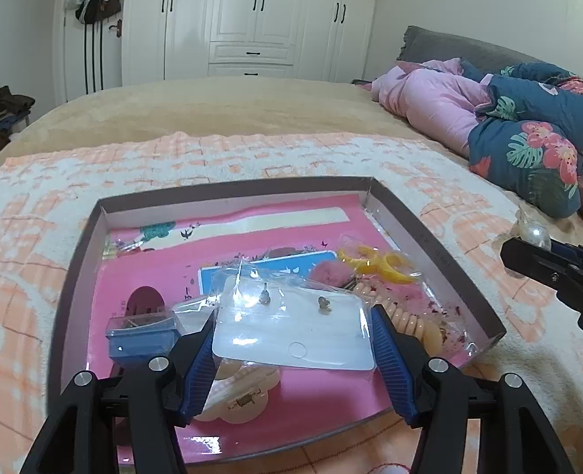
| range to point (323, 266) | 19 centimetres |
| foreground pick, point (405, 199) vs point (200, 367) | Point (200, 367) |
| far object point (466, 194) vs point (487, 235) | Point (466, 194) |
| point (309, 324) to point (405, 199) straight line | 30 centimetres |
| depth of point (309, 324) | 11 centimetres |
